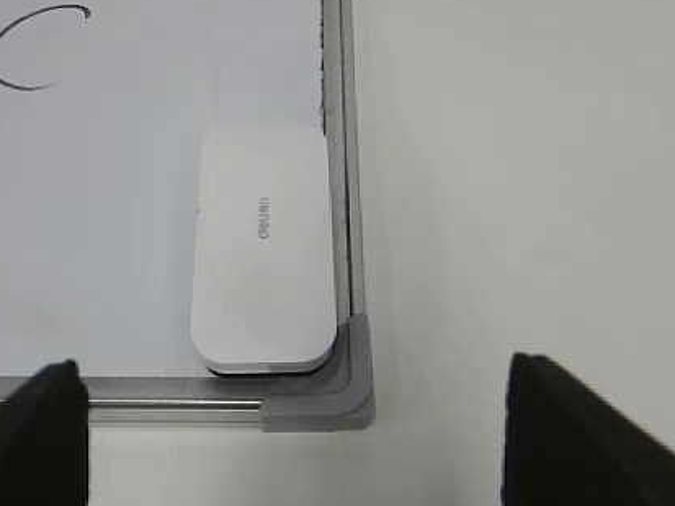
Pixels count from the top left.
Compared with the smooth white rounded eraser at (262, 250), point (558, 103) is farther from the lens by 92 mm.
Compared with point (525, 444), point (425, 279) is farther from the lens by 259 mm.
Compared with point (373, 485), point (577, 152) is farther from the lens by 102 mm.
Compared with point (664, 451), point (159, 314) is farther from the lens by 257 mm.
